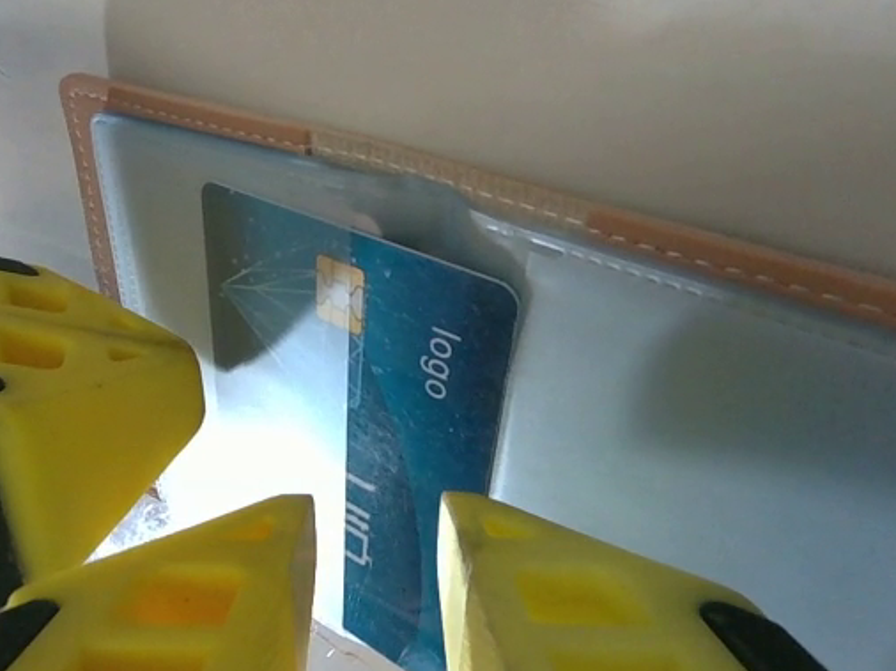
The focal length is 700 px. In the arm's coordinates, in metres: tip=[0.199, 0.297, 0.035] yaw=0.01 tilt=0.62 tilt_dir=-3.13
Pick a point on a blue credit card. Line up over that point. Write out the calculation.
Blue credit card: at (390, 370)
Going straight down, the gripper lands at: (438, 464)
Error right in the picture ≈ -0.009 m
Error up in the picture ≈ 0.014 m
Picture right, in the arm's axes = (cos(yaw), sin(yaw)) = (cos(0.01), sin(0.01)) = (1.000, 0.010)
Picture up, in the arm's axes = (-sin(yaw), cos(yaw)) = (-0.010, 1.000)
Move = error right × picture right + error up × picture up = -0.009 × (1.000, 0.010) + 0.014 × (-0.010, 1.000) = (-0.009, 0.014) m
New position = tip + move = (0.199, 0.297) + (-0.009, 0.014) = (0.190, 0.311) m
Length of the move = √((-0.009)² + 0.014²) = 0.017 m
Lined up to begin with (within 0.02 m)? 0.017 < 0.02, so yes
